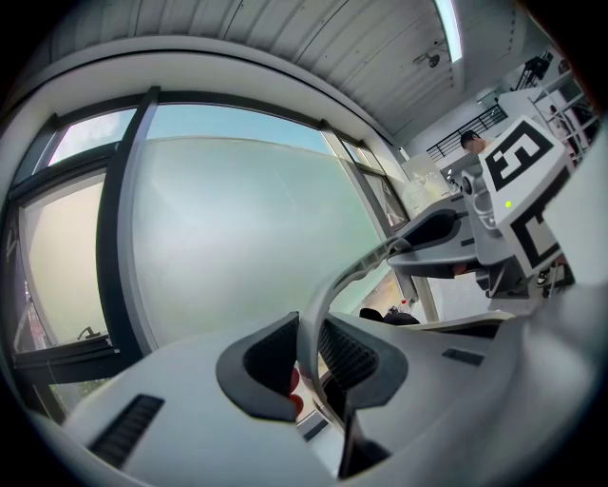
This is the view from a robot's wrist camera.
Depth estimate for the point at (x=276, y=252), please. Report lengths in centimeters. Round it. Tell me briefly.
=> It's 65 cm away.
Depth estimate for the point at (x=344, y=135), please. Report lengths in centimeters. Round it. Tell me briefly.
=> It's 171 cm away.
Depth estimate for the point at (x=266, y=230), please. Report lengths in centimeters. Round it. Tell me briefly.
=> It's 66 cm away.
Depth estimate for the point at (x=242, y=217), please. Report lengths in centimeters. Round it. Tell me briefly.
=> It's 62 cm away.
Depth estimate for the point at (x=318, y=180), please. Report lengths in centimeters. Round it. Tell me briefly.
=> It's 102 cm away.
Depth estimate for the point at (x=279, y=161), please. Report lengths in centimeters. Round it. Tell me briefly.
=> It's 87 cm away.
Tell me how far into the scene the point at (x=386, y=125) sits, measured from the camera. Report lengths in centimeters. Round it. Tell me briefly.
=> It's about 204 cm away.
